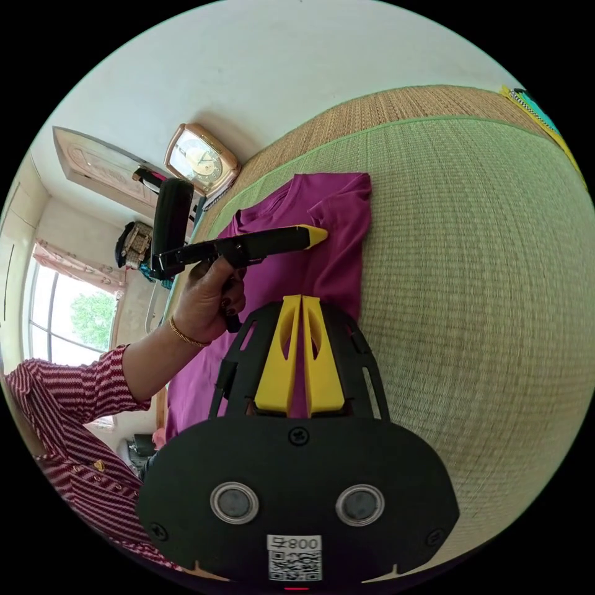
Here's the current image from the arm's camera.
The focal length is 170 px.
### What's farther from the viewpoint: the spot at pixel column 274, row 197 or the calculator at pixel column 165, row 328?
no calculator in view

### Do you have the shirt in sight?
yes

